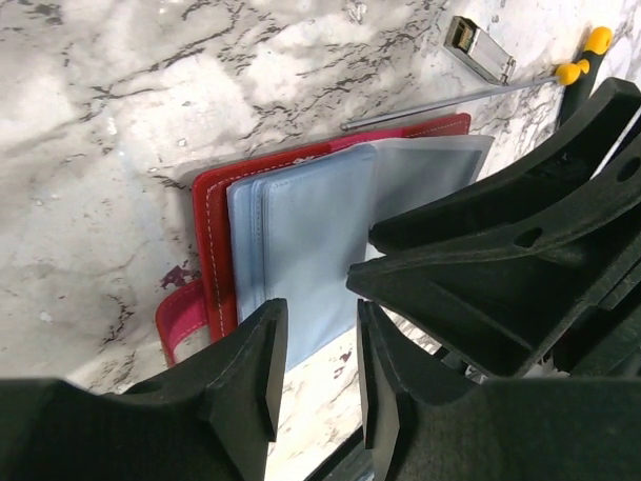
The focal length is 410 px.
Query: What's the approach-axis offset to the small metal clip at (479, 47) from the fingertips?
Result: The small metal clip at (479, 47): 0.122 meters.
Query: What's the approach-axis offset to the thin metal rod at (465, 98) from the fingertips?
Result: The thin metal rod at (465, 98): 0.127 meters.
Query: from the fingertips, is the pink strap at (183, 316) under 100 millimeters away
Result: yes
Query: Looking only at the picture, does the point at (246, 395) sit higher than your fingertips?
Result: No.
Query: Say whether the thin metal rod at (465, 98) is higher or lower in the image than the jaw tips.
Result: In the image, the thin metal rod at (465, 98) appears higher than the jaw tips.
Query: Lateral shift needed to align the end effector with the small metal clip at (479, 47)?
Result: It's 0.074 meters to the right.
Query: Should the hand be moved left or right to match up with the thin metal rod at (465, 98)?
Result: Going by the photo, right.
